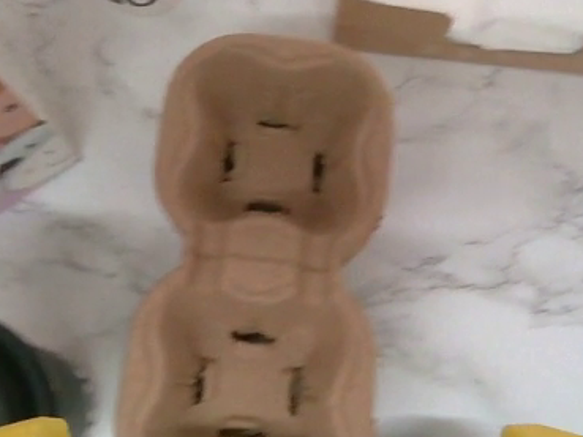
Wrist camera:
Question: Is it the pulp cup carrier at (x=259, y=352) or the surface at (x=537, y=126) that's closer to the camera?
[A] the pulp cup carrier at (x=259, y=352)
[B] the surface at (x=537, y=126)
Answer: [A] the pulp cup carrier at (x=259, y=352)

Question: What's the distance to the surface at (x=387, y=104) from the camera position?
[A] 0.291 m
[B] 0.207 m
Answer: [A] 0.291 m

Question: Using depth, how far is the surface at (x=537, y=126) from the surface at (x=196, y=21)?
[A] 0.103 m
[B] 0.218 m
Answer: [B] 0.218 m

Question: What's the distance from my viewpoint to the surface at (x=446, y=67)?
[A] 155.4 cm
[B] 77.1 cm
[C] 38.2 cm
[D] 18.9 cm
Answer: [C] 38.2 cm

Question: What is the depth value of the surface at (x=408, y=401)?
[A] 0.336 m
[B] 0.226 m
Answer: [A] 0.336 m

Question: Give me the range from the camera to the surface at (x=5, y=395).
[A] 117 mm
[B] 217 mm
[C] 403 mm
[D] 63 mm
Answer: [B] 217 mm

